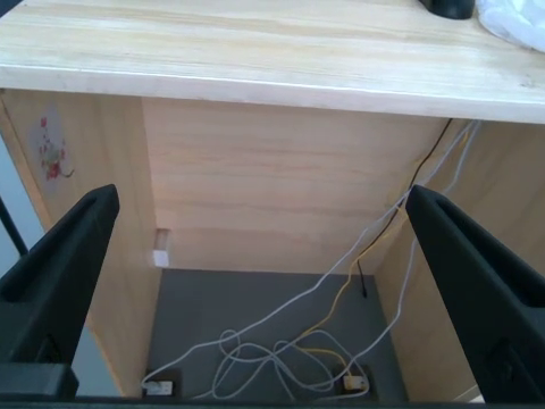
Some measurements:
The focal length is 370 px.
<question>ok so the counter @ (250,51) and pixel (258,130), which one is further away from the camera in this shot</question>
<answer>pixel (258,130)</answer>
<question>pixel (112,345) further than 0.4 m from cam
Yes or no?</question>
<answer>Yes</answer>
